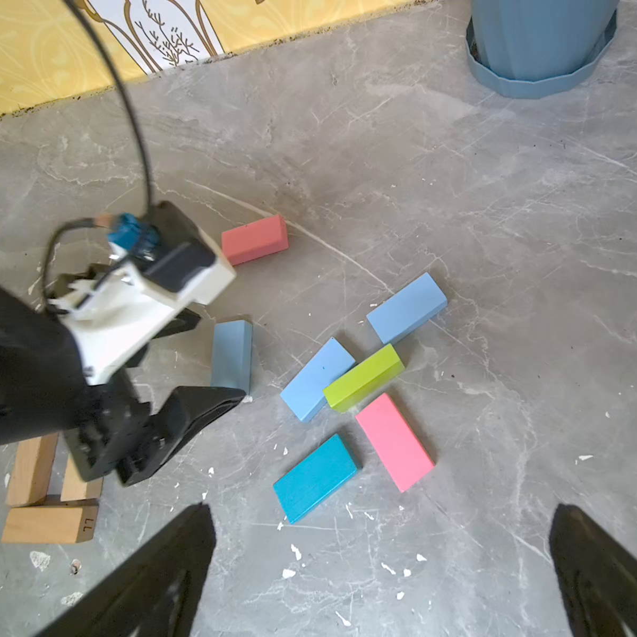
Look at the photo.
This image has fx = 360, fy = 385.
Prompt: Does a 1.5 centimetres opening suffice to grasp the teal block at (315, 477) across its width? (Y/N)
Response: N

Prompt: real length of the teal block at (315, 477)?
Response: about 6.3 centimetres

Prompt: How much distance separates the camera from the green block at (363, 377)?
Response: about 26.2 centimetres

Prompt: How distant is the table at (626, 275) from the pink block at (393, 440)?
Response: about 21.5 centimetres

